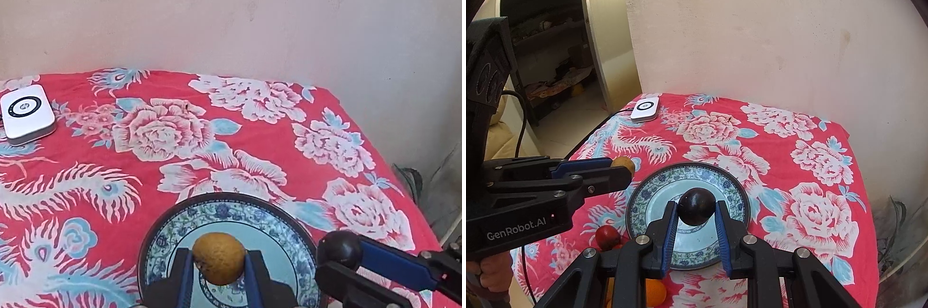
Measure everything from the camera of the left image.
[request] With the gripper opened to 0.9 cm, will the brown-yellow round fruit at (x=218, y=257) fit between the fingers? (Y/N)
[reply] N
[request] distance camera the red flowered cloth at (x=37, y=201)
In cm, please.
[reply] 22.0
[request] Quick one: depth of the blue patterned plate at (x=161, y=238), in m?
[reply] 0.217
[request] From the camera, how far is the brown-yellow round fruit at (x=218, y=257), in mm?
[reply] 117
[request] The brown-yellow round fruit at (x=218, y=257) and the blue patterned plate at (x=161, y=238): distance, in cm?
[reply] 10.9
